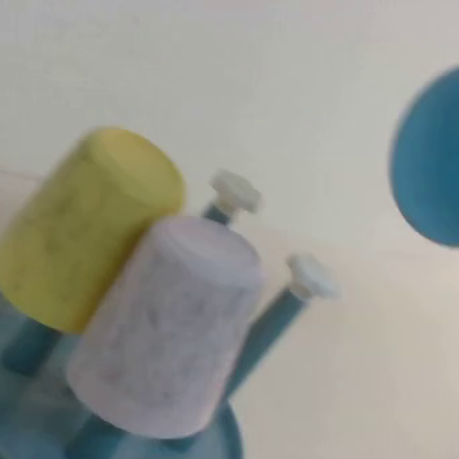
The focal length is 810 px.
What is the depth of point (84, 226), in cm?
38.6
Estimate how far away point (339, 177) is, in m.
0.788
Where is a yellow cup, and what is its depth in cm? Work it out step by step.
Position in the image: (66, 243)
Opposite edges: (19, 310), (152, 144)
Span in pixels = sqrt((152 - 19)**2 + (310 - 144)**2) = 213 px
Physical span ~ 10.8 cm
Depth = focal length * physical span / span in pixels = 810 * 10.8 / 213 = 41.1 cm
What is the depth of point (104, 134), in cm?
40.2
